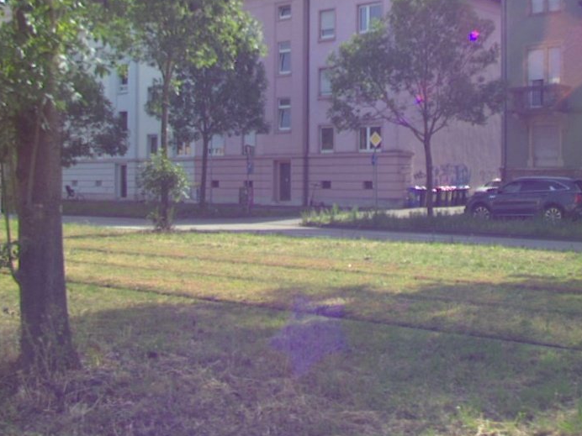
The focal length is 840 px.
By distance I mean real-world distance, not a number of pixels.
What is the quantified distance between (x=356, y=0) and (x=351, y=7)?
46cm

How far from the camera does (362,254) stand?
14876 mm

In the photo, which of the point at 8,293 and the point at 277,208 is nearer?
the point at 8,293

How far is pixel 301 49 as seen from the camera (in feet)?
151

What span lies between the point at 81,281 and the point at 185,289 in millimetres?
1901

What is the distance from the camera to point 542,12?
36.6m

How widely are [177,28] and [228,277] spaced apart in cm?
1027

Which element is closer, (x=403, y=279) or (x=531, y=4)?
(x=403, y=279)

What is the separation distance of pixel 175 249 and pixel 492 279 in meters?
7.74

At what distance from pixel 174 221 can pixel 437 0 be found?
53.3 ft

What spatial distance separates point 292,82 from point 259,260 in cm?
3339

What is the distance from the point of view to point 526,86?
37235 millimetres

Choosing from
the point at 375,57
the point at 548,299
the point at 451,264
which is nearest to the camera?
the point at 548,299

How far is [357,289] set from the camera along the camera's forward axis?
1007cm

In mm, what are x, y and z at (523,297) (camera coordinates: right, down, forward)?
(2562, 851, 9135)

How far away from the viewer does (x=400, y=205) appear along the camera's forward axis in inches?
1657

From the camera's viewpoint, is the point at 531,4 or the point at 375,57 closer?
the point at 375,57

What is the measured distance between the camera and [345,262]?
13.7 m

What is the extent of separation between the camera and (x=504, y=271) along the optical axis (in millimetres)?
12080

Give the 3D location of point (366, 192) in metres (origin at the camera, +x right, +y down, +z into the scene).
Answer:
(4.01, -1.31, 43.81)

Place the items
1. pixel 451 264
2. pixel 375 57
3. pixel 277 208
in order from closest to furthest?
pixel 451 264
pixel 375 57
pixel 277 208

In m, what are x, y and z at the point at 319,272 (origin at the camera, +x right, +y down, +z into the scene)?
(0.42, 0.74, 11.91)

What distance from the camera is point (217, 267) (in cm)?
1293
